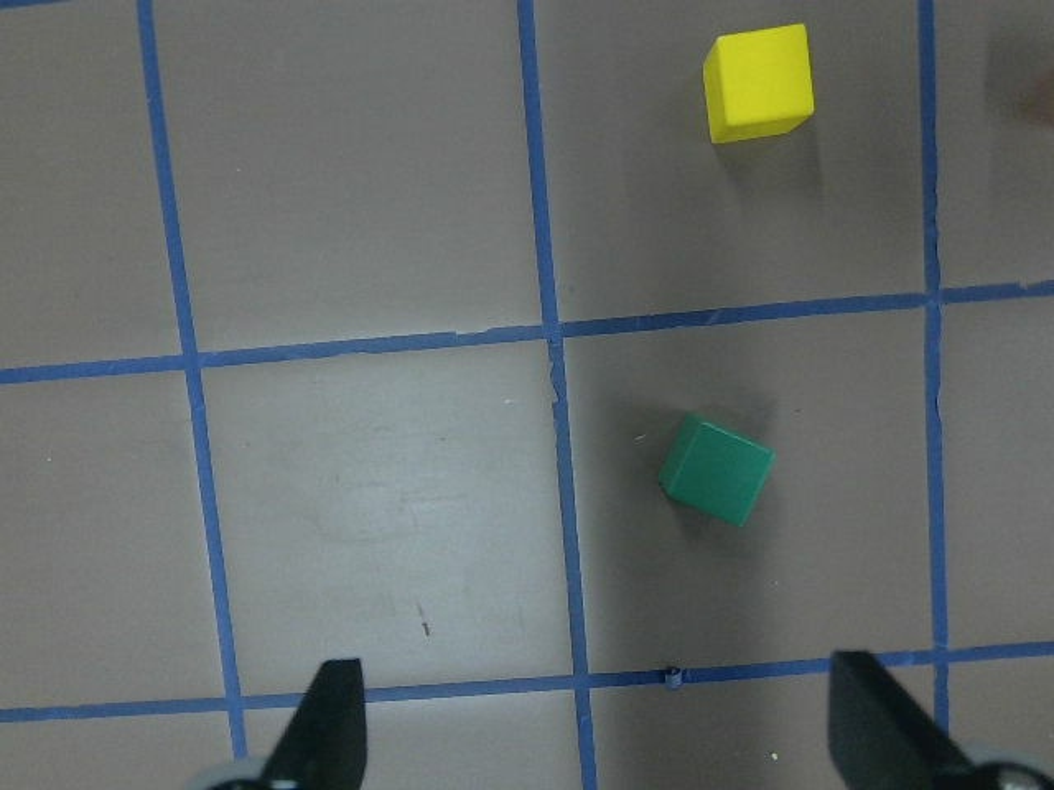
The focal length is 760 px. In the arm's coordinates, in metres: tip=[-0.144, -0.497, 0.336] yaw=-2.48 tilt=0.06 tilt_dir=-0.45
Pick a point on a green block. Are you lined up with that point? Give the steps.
Green block: pixel (715, 469)
Where the gripper would land: (568, 453)
Gap right in the picture ~ 0.085 m
Gap up in the picture ~ -0.004 m
Picture right, in the arm's axes = (cos(yaw), sin(yaw)) = (cos(-2.48), sin(-2.48)) = (-0.789, -0.614)
Picture up, in the arm's axes = (-sin(yaw), cos(yaw)) = (0.614, -0.789)
Move = gap right * picture right + gap up * picture up = 0.085 * (-0.789, -0.614) + (-0.004) * (0.614, -0.789) = (-0.070, -0.049) m
Target = tip + move = (-0.144, -0.497) + (-0.070, -0.049) = (-0.214, -0.546) m
Distance to move = sqrt((-0.070)**2 + (-0.049)**2) = 0.085 m
Lined up (within 0.02 m)? 0.085 >= 0.02, so no
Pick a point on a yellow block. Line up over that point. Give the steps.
Yellow block: pixel (755, 73)
Where the gripper would land: (568, 453)
Gap right in the picture ~ 0.107 m
Gap up in the picture ~ 0.220 m
Picture right, in the arm's axes = (cos(yaw), sin(yaw)) = (cos(-2.48), sin(-2.48)) = (-0.789, -0.614)
Picture up, in the arm's axes = (-sin(yaw), cos(yaw)) = (0.614, -0.789)
Move = gap right * picture right + gap up * picture up = 0.107 * (-0.789, -0.614) + 0.220 * (0.614, -0.789) = (0.051, -0.239) m
Target = tip + move = (-0.144, -0.497) + (0.051, -0.239) = (-0.093, -0.736) m
Distance to move = sqrt(0.051**2 + (-0.239)**2) = 0.244 m
Lined up before moving (within 0.02 m)? 0.244 >= 0.02, so no
